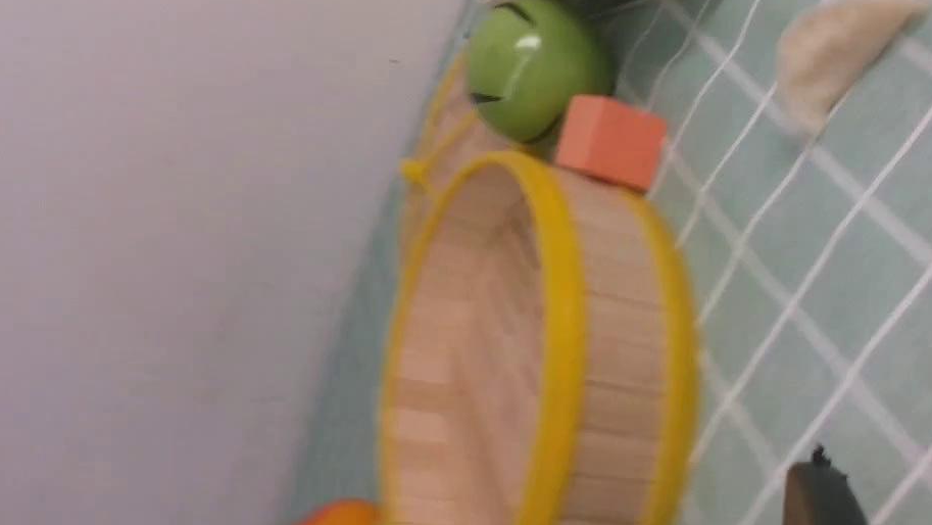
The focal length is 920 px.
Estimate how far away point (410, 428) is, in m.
0.532
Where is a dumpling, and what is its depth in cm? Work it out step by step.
Pixel: (842, 33)
Edge pixels: (806, 13), (866, 66)
Span in the image = √((866 − 806)² + (66 − 13)²) = 80 px
Real span ≈ 2.8 cm
Depth = focal length × real span ÷ span in the image = 920 × 2.8 ÷ 80 = 32.2 cm
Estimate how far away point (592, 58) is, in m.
0.458
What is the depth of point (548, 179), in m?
0.390
